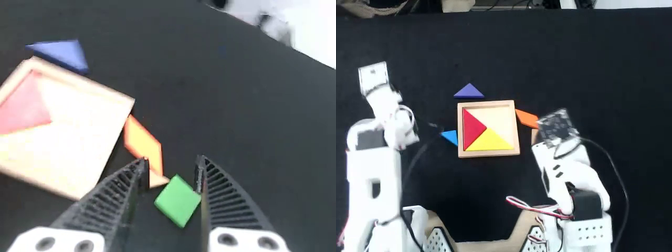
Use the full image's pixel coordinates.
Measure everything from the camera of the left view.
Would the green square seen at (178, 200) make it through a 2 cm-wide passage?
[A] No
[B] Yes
[A]
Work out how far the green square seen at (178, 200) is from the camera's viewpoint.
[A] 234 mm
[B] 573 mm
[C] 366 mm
[A]
